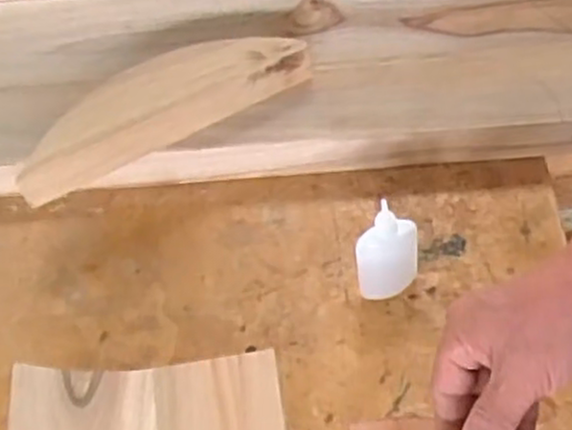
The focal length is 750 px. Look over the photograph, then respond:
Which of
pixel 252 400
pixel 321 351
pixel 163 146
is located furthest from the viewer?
pixel 163 146

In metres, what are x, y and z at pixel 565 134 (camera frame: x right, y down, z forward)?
(0.240, -0.069, 0.639)

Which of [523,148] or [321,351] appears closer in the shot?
[321,351]

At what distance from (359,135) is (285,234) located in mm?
106

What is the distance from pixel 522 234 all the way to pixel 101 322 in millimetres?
354

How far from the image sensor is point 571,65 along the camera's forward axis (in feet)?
2.171

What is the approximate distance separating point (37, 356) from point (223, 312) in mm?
151

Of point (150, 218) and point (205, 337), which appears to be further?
point (150, 218)

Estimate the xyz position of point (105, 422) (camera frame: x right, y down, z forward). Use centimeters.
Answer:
(-12.0, 13.9, 50.8)

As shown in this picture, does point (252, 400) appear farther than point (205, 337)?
No

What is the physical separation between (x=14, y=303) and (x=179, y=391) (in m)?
0.194

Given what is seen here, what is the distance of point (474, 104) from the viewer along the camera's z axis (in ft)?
2.123

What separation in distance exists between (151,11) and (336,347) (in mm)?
364

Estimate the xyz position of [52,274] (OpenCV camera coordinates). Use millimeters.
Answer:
(-198, 50, 645)

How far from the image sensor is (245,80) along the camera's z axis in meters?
0.641

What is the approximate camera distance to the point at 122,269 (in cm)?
64.1

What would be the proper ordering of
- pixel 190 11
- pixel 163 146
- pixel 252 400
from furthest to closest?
pixel 190 11, pixel 163 146, pixel 252 400

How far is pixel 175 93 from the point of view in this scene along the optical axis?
63.3 centimetres

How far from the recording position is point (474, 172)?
2.167ft

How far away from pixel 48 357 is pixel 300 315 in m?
0.203

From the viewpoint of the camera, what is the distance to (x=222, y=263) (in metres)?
0.636

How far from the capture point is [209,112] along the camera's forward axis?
0.645 m

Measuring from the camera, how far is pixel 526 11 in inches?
27.25
